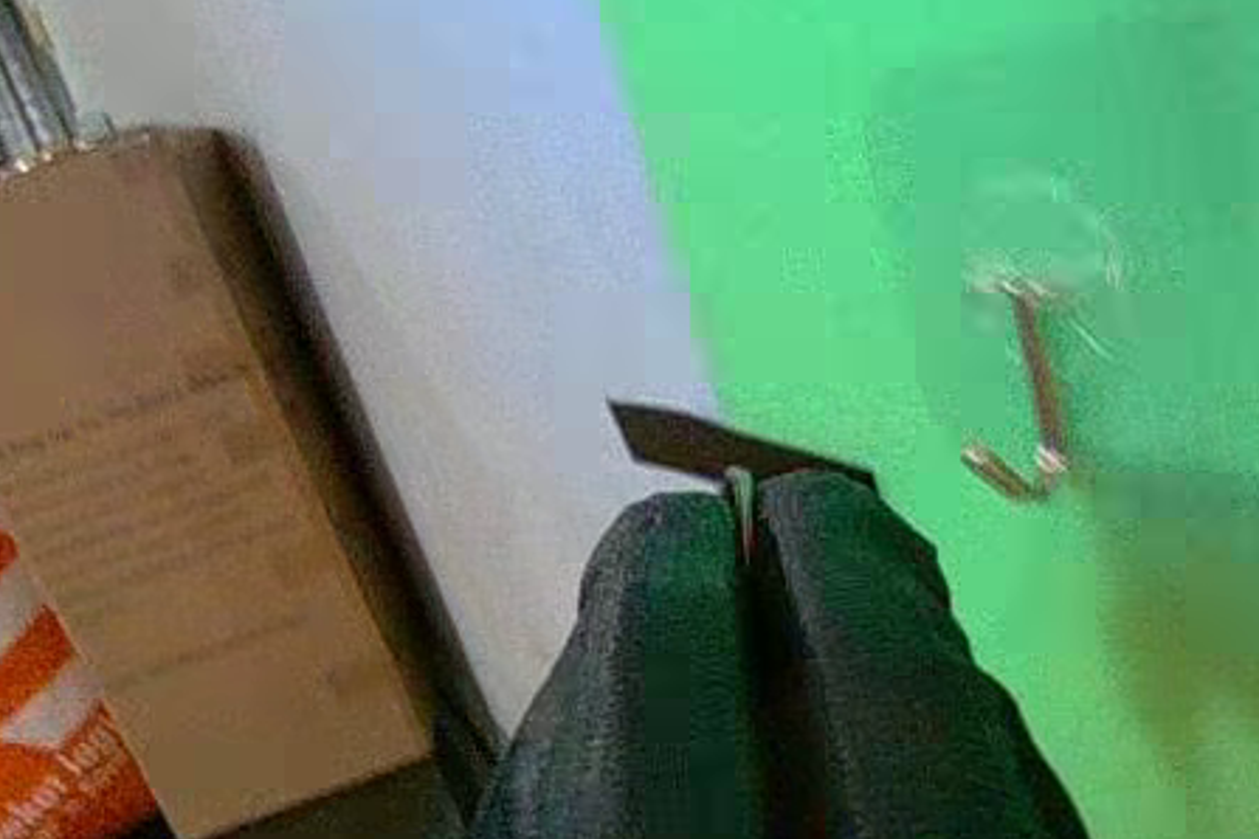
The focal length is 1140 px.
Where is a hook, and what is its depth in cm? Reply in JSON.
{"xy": [1023, 294], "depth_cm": 13.0}
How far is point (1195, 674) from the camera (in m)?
0.130
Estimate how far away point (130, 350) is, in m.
0.628
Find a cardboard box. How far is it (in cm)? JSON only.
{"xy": [91, 308], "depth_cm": 61.8}
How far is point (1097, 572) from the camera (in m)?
0.138
